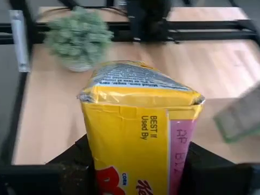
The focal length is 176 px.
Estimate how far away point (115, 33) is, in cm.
54.4
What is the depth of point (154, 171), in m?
0.062
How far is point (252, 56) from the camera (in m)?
0.550
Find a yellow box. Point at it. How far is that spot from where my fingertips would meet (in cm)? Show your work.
Where the fingertips would meet: pixel (129, 127), depth ≈ 10.9 cm
Yellow box: pixel (139, 127), depth ≈ 5.9 cm
Ahead = object depth - fingertip depth = 5.9 - 10.9 = -5.0 cm
Right of the fingertips ≈ -0.1 cm
Down from the fingertips ≈ -0.9 cm
Distance = √(ahead² + right² + down²) = √((-5.0)² + (-0.1)² + (-0.9)²) = 5.1 cm
